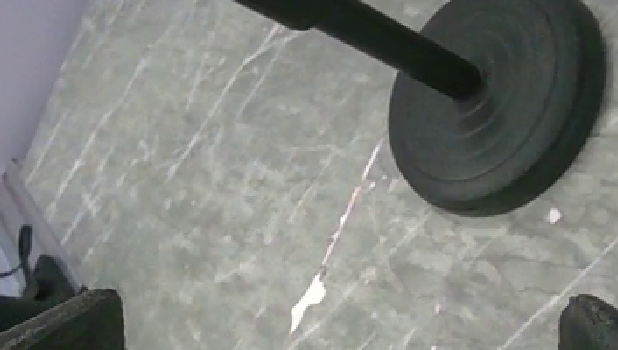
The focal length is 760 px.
Judging by depth only, is the spot at pixel (121, 158) nearer to the viewer than the spot at pixel (548, 51)?
Answer: nope
Find the distance between the spot at pixel (512, 119) and the camera. In inches, please. Round it.
Answer: 12 inches
Is the camera more than 20 inches away from the spot at pixel (491, 181)?
Answer: nope
I need to know if the spot at pixel (233, 56) is closer than 40 inches to the camera.
Answer: yep
How far off is the spot at pixel (515, 207) from the spot at pixel (233, 56)? In inches, please. Round it.
Answer: 11 inches
In this picture, how far from the camera is the spot at pixel (515, 207)? In inches, please. Round it.
Answer: 12 inches
Tell me the distance from the viewpoint to the spot at pixel (478, 60). In inches, please. Round it.
Answer: 13 inches
